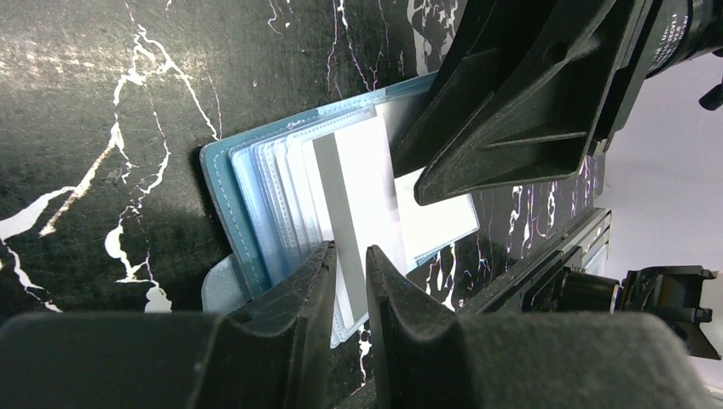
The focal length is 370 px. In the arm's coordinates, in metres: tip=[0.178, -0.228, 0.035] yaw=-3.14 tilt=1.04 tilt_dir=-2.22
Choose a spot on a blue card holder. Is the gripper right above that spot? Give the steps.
Blue card holder: pixel (216, 152)
Where the gripper would land: (307, 241)
Gap right in the image ≈ -0.045 m
Gap up in the image ≈ 0.039 m
Image right, in the arm's axes = (cos(yaw), sin(yaw)) = (cos(-3.14), sin(-3.14)) = (-1.000, -0.002)
Image up, in the arm's axes = (-sin(yaw), cos(yaw)) = (0.002, -1.000)
Move = gap right × image right + gap up × image up = -0.045 × (-1.000, -0.002) + 0.039 × (0.002, -1.000) = (0.045, -0.039) m
Goal = tip + move = (0.178, -0.228) + (0.045, -0.039) = (0.223, -0.267) m
Length of the move = √(0.045² + (-0.039)²) = 0.060 m
Lined up (within 0.02 m)? 0.060 ≥ 0.02, so no
